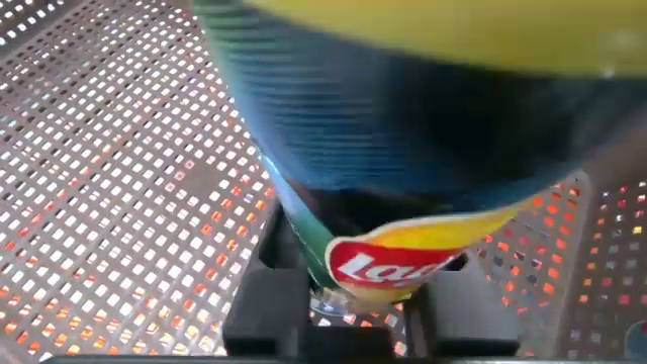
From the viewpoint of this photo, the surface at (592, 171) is 23 cm away.
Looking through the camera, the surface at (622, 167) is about 22 cm away.
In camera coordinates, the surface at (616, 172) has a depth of 22 cm.
